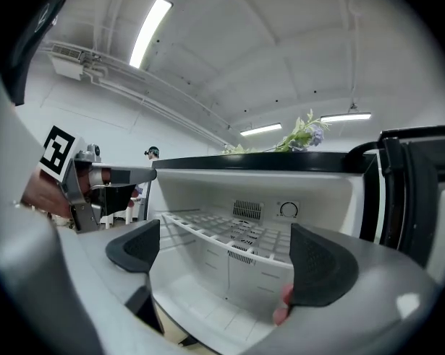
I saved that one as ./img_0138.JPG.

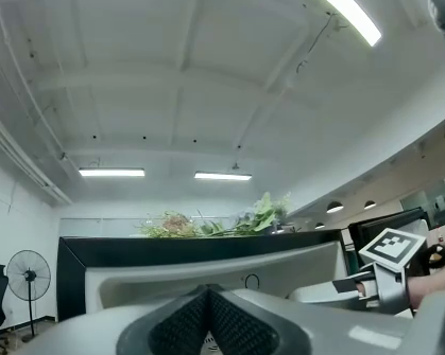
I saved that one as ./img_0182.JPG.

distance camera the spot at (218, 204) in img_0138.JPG 0.4 m.
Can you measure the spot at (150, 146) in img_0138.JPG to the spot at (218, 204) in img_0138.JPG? 3.0 m.
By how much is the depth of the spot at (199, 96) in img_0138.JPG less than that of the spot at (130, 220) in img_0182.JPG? 0.6 m.
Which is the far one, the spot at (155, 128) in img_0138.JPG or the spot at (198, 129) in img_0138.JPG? The spot at (198, 129) in img_0138.JPG.
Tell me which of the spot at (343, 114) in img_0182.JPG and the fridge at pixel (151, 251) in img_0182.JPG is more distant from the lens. The spot at (343, 114) in img_0182.JPG.
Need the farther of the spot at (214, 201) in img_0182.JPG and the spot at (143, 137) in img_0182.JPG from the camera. The spot at (214, 201) in img_0182.JPG.
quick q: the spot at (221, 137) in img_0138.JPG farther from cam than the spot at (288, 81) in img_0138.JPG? Yep.
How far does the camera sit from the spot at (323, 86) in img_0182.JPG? 2.8 m.
